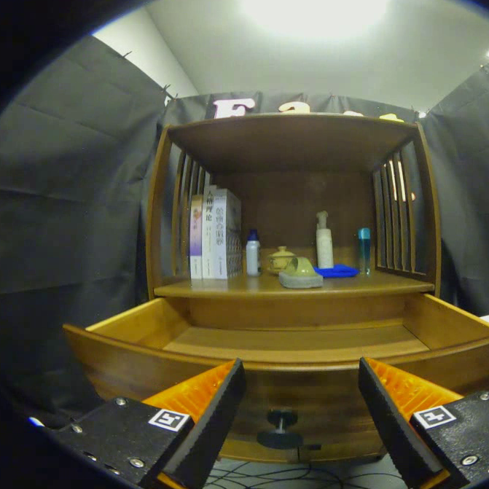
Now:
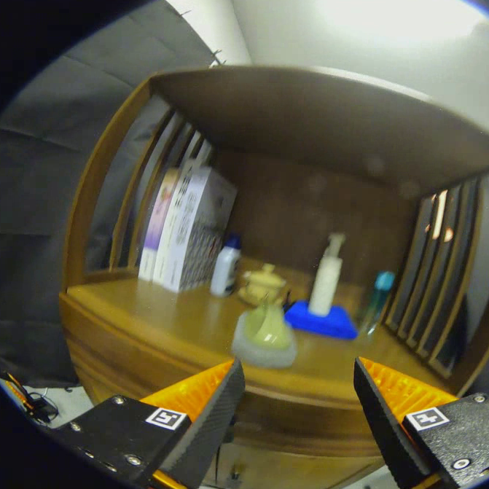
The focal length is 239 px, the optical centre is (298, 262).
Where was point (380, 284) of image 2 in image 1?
[362, 236]
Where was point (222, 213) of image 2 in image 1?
[237, 219]
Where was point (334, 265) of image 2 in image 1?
[326, 233]
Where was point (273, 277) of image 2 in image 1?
[288, 252]
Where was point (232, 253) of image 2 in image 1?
[255, 243]
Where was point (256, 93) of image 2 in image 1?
[243, 133]
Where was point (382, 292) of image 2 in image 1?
[365, 242]
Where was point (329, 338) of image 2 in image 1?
[340, 278]
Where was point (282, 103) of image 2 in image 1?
[261, 136]
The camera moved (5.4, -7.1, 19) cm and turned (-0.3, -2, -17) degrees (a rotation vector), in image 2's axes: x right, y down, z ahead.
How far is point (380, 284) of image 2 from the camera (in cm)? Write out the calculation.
Same point in image 1: (362, 236)
Lens distortion: too large to triangulate
Depth ≈ 44.1 cm
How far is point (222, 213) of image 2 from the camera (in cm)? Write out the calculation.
Same point in image 1: (237, 219)
Lens distortion: too large to triangulate
Depth ≈ 46.3 cm
